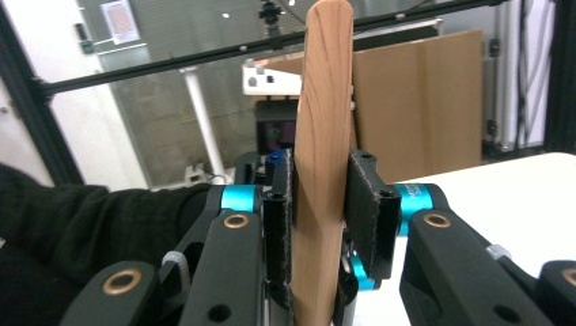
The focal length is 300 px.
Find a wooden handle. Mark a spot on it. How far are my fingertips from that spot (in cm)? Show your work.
Where the fingertips would meet: pixel (311, 179), depth ≈ 11.2 cm
Wooden handle: pixel (322, 125), depth ≈ 8.9 cm
Ahead = object depth - fingertip depth = 8.9 - 11.2 = -2.3 cm
Right of the fingertips ≈ 0.2 cm
Down from the fingertips ≈ -1.8 cm
Straight-line distance = √(ahead² + right² + down²) = √((-2.3)² + 0.2² + (-1.8)²) = 2.9 cm
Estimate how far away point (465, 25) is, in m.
1.962
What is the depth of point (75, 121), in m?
2.471
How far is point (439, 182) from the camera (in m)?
0.573
